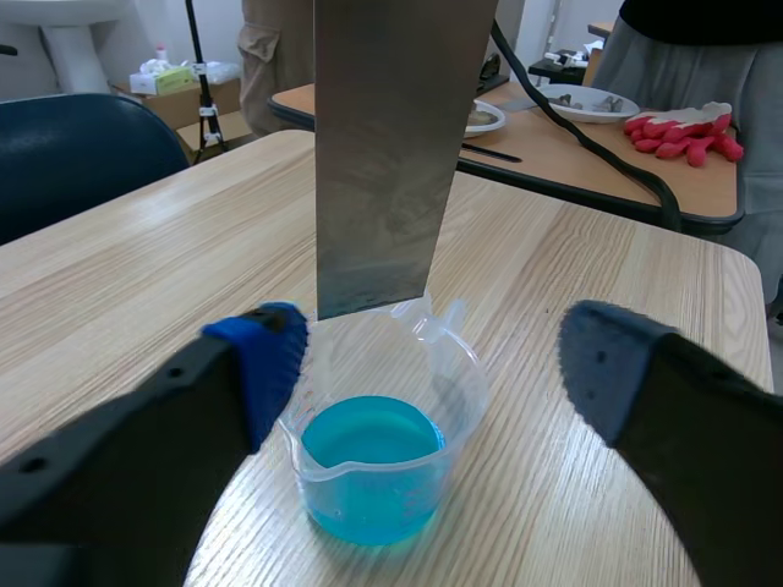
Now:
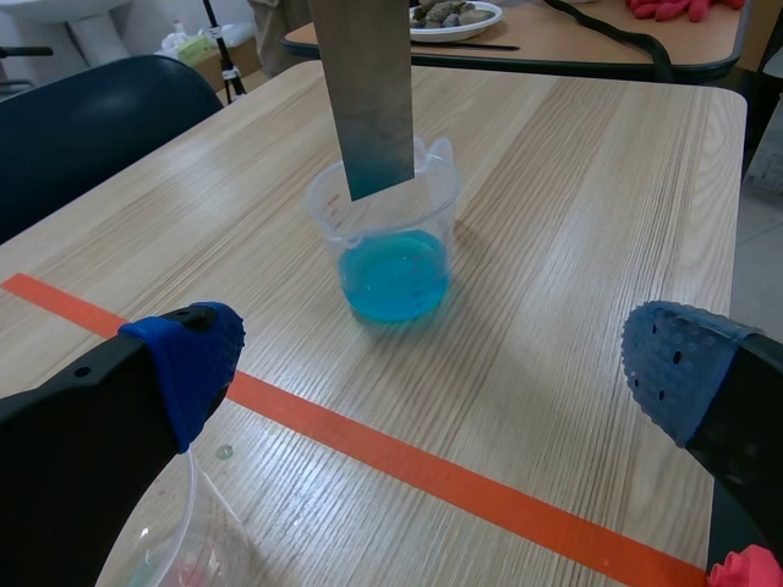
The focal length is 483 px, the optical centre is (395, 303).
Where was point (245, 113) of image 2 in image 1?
[216, 178]
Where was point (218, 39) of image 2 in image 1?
[200, 75]
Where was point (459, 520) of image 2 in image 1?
out of view
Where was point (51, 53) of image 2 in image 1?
[16, 53]
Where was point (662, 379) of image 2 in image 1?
on the gripper
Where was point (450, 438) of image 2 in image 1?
out of view
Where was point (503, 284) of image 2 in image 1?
[509, 493]
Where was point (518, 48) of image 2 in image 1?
[520, 160]
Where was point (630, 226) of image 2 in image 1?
hidden
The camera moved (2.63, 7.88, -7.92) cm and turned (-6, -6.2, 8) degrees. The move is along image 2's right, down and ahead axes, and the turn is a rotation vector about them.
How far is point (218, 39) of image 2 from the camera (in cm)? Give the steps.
In image 1: (200, 75)
Lens distortion: small
Corrected for the turn = (200, 75) rotated by (6, 6.2, -8) degrees = (217, 48)
Shift in y = 48 - 39 = 9 px, too small to triangulate
Depth by eye ≈ 173.2 cm
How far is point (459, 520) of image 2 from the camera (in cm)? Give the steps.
In image 1: out of view, so can't triangulate
Depth by eye ≈ 23.0 cm
